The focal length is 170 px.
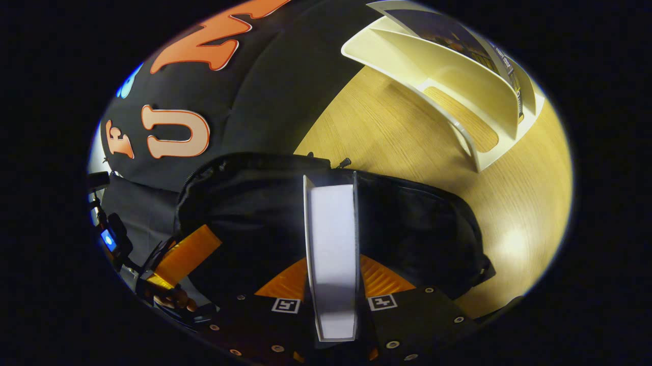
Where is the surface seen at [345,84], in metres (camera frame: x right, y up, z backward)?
(0.061, 0.397, -0.455)

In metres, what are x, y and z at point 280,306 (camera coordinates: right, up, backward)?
(-0.024, -0.070, -0.061)

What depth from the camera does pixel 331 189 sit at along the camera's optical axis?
12.2 centimetres

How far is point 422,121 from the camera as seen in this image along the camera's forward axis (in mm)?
250

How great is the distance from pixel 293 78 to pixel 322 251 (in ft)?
1.642

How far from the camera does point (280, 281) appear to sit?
0.096m

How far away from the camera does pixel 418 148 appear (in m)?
0.259

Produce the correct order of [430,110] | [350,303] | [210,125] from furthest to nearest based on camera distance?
[210,125] → [430,110] → [350,303]

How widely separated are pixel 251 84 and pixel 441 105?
48.3 cm

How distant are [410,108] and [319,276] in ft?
1.163

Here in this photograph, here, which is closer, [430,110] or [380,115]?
[430,110]

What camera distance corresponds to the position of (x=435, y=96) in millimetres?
218

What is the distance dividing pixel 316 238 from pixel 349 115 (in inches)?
16.78

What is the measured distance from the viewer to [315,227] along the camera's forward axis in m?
0.117

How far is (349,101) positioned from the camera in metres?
0.432

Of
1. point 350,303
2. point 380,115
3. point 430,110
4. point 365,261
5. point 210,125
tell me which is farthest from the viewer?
point 210,125

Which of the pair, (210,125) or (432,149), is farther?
(210,125)

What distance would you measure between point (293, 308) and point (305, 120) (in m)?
0.599

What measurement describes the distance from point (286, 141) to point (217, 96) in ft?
1.123

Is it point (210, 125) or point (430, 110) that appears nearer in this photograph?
point (430, 110)

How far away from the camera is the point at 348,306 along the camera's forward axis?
0.315 ft

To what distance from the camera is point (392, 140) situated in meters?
0.308

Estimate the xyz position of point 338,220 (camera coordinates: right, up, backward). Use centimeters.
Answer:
(0.9, -2.7, -11.6)
